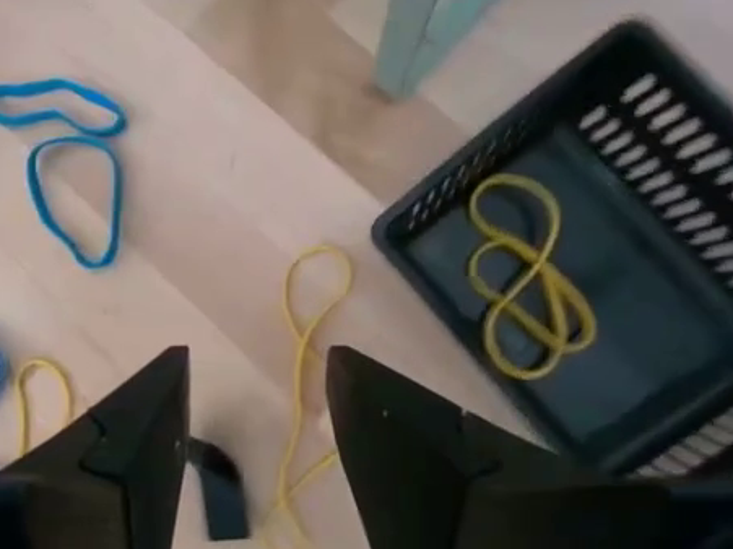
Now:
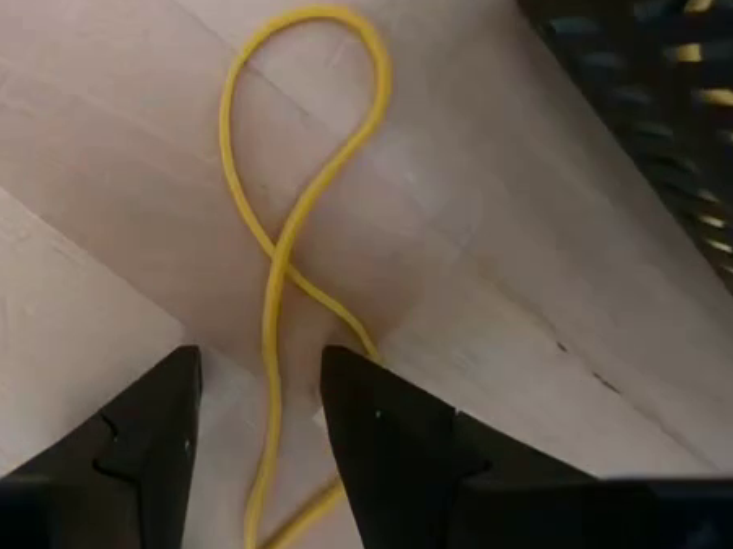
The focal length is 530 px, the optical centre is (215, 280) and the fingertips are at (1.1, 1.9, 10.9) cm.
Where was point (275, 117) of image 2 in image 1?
[305, 286]
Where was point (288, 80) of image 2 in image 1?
[312, 273]
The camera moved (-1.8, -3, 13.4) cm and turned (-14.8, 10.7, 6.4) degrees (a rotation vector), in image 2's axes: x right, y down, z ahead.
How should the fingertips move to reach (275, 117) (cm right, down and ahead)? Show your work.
Same point in image 1: (305, 286)
Lens distortion: small
With the camera's turn undone = (305, 286) rotated by (14.8, -10.7, -6.4) degrees = (198, 142)
Shift in x = 198 − 275 = -77 px
Pixels from centre = 198 − 215 = -17 px
Depth = (focal length × move right − pixels from centre × move ahead) ÷ shift = (530 × (-1.8) − (-17) × 13.4) ÷ (-77) = (-954 − (-227.8)) ÷ (-77) = -726.2 ÷ (-77) = 9.4 cm
Right of the camera = (x − centre x) × depth ÷ focal length = (275 − 215) × 9.4 ÷ 530 = 1.1 cm
Down from the camera = (y − centre y) × depth ÷ focal length = (117 − 280) × 9.4 ÷ 530 = -2.9 cm
Offset = (right, down, depth) − fingertips = (1.1, -2.9, 9.4) − (1.1, 1.9, 10.9) = (0.0, -4.8, -1.5) cm
Would closing now pinch that exact spot? no
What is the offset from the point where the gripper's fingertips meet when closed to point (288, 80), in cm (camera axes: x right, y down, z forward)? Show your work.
Same point in image 1: (312, 273)
Lens distortion: small
With the camera's turn undone = (312, 273) rotated by (14.8, -10.7, -6.4) degrees = (204, 128)
Shift in x = 204 − 288 = -84 px
Pixels from centre = 204 − 215 = -11 px
Depth = (focal length × move right − pixels from centre × move ahead) ÷ shift = (530 × (-1.8) − (-11) × 13.4) ÷ (-84) = (-954 − (-147.4)) ÷ (-84) = -806.6 ÷ (-84) = 9.6 cm
Right of the camera = (x − centre x) × depth ÷ focal length = (288 − 215) × 9.6 ÷ 530 = 1.3 cm
Down from the camera = (y − centre y) × depth ÷ focal length = (80 − 280) × 9.6 ÷ 530 = -3.6 cm
Offset = (right, down, depth) − fingertips = (1.3, -3.6, 9.6) − (1.1, 1.9, 10.9) = (0.2, -5.5, -1.3) cm
Would closing now pinch that exact spot? no
